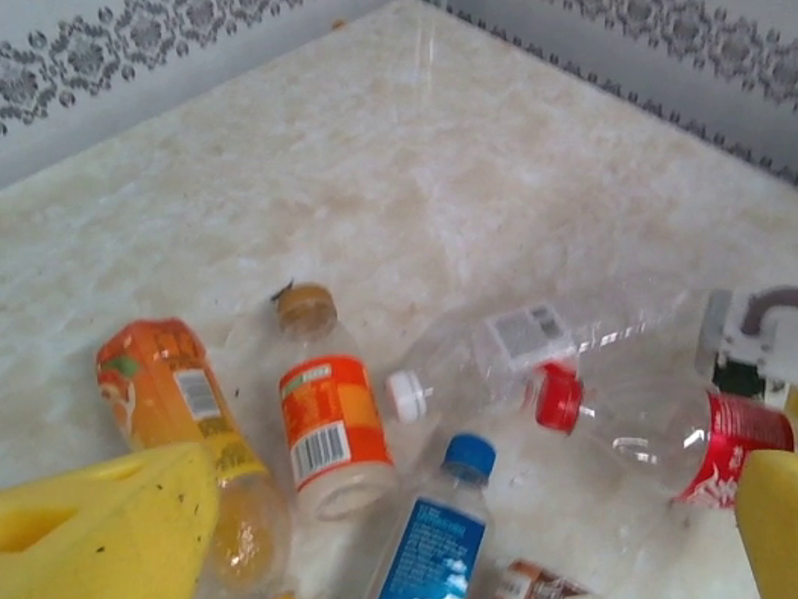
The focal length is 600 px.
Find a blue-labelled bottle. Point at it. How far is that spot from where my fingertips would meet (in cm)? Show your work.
Where the fingertips would meet: pixel (478, 477), depth ≈ 9.4 cm
Blue-labelled bottle: pixel (424, 576), depth ≈ 29.8 cm
Forward = object depth - fingertip depth = 29.8 - 9.4 = 20.4 cm
Right of the fingertips ≈ -2.5 cm
Down from the fingertips ≈ 12.5 cm
Distance = √(forward² + right² + down²) = √(20.4² + (-2.5)² + 12.5²) = 24.1 cm
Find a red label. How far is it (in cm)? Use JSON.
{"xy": [745, 427], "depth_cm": 29.9}
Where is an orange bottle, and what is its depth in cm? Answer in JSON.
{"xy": [157, 382], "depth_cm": 34.5}
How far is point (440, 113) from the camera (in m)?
0.638
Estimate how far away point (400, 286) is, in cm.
48.5
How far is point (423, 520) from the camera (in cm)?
31.6
